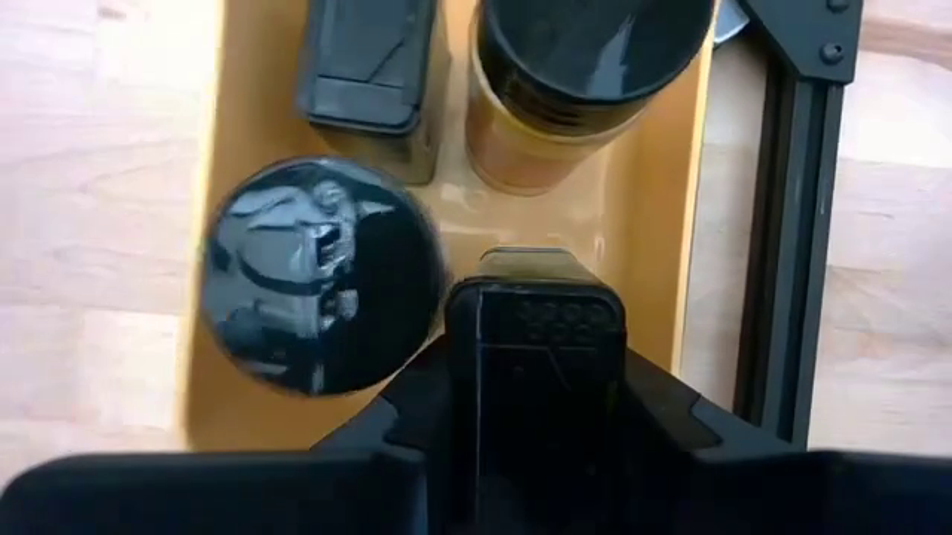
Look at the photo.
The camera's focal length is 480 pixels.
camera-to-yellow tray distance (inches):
8
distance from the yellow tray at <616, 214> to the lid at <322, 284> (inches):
5
